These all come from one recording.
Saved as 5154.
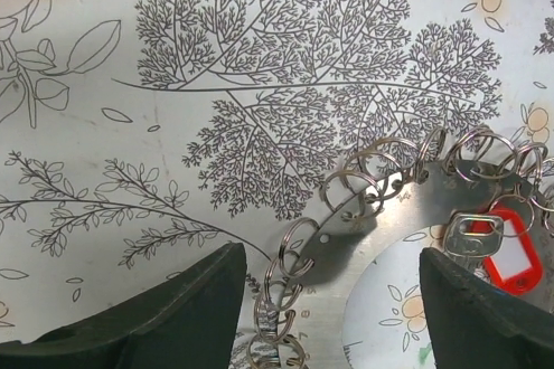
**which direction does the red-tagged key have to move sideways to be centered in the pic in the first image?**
left

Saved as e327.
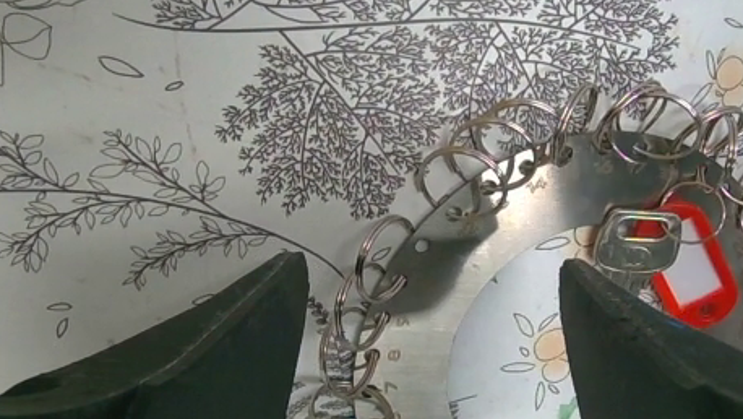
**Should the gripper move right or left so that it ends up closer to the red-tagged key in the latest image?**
right

